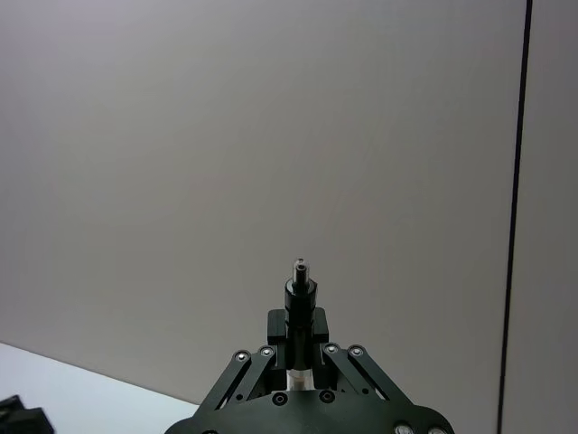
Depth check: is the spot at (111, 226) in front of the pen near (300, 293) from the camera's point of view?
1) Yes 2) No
2
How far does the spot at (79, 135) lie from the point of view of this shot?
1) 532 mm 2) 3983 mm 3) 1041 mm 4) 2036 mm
1
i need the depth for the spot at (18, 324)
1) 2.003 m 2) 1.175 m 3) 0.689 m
3
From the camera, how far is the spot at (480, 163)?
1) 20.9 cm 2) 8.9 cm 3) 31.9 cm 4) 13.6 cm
3
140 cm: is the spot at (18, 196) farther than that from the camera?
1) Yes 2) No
2
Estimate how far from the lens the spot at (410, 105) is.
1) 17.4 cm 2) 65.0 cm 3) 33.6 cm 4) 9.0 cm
3
